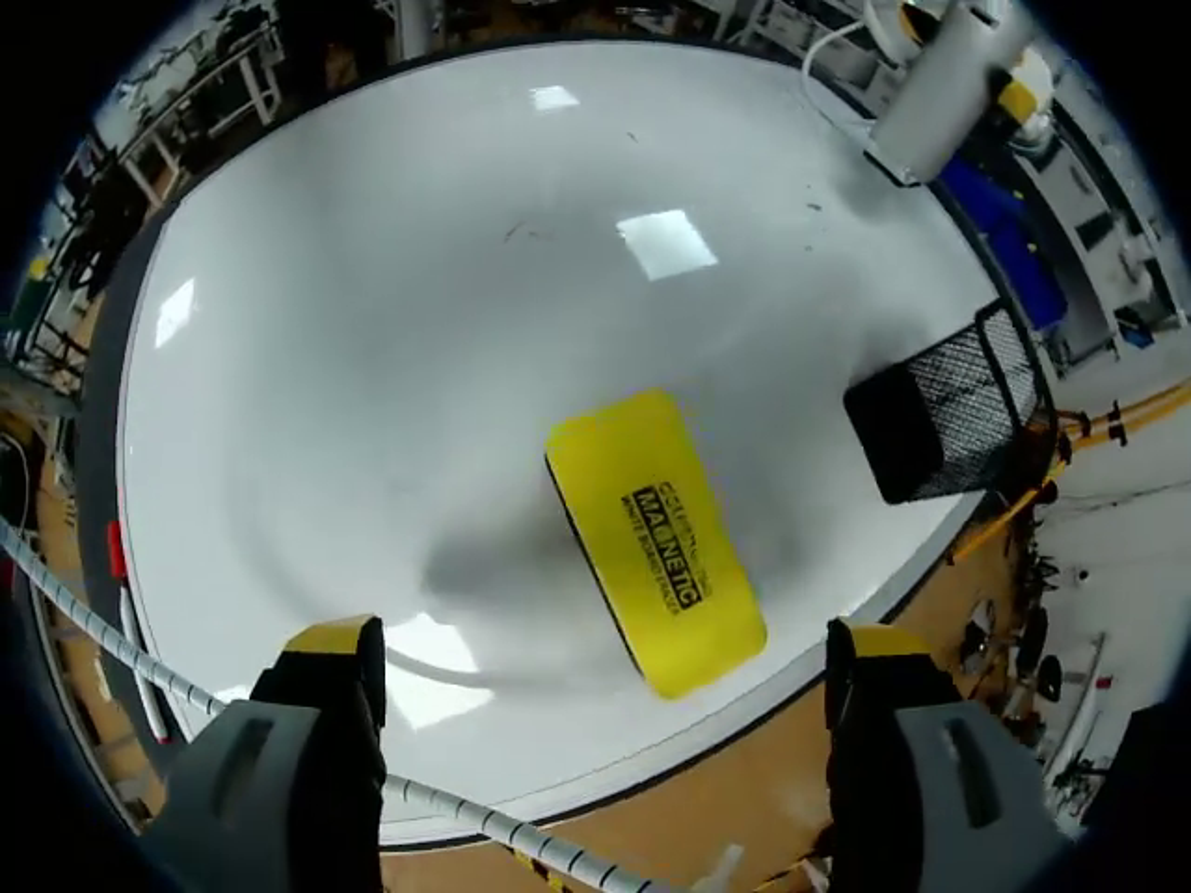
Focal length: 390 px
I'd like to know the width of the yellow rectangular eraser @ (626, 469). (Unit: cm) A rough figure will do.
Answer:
Approximately 5 centimetres
